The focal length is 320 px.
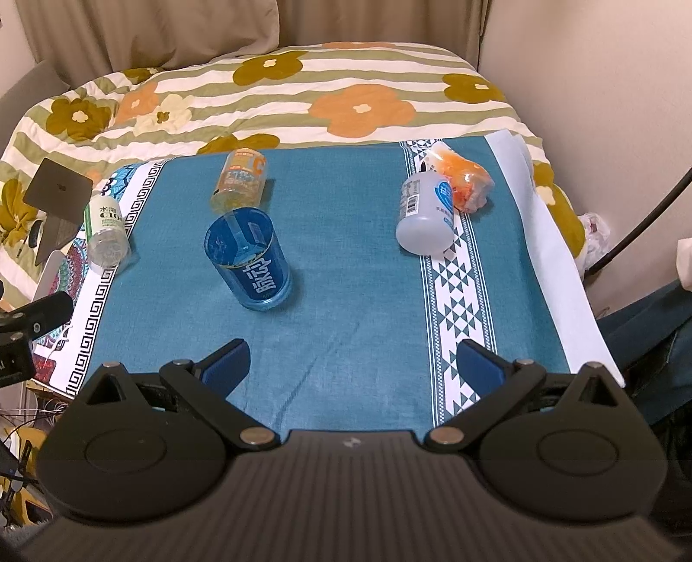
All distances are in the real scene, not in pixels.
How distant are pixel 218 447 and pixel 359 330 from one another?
25.9 centimetres

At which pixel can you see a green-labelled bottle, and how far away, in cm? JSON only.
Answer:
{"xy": [104, 231], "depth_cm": 31.2}

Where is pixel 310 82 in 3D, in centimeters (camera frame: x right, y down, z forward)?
(-12.7, -58.6, 89.4)

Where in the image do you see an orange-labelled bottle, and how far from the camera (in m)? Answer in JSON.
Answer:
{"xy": [240, 181], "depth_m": 0.341}

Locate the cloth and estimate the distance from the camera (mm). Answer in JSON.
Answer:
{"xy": [355, 268], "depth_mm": 343}

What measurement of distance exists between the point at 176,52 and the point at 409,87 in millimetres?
1168

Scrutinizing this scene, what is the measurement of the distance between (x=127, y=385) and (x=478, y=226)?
37.8 centimetres

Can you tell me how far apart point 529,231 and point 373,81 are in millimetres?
800

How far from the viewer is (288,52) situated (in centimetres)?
101.3

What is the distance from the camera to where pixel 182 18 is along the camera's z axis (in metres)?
0.946

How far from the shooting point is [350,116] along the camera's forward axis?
2.617ft

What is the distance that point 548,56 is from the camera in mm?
712

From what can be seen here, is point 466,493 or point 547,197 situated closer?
point 466,493

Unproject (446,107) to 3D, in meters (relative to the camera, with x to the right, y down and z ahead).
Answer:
(0.272, -0.456, 0.805)

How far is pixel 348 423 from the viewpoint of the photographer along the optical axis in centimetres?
25.9

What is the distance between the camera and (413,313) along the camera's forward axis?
31.3 centimetres

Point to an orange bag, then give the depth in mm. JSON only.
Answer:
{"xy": [465, 179], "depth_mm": 339}

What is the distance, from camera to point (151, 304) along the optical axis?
1.063ft

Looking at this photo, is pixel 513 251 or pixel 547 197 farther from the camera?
pixel 547 197

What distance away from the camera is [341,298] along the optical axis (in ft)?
1.066

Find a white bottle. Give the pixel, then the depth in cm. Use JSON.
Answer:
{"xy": [426, 216], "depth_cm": 30.4}

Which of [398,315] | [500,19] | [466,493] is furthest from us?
[500,19]
